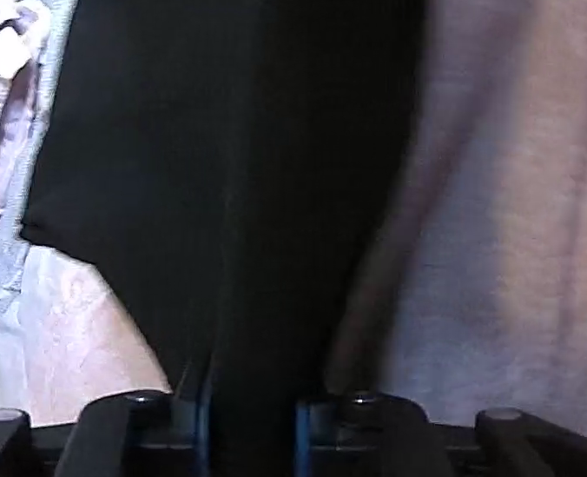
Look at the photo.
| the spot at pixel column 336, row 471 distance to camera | 99 millimeters |
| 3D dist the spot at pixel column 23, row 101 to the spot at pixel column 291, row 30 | 948 millimeters |
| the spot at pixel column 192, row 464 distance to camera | 101 millimeters |
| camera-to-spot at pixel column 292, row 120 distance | 133 millimeters |
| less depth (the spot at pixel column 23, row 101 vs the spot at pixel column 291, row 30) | the spot at pixel column 291, row 30 |
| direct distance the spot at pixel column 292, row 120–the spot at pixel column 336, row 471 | 71 millimeters |
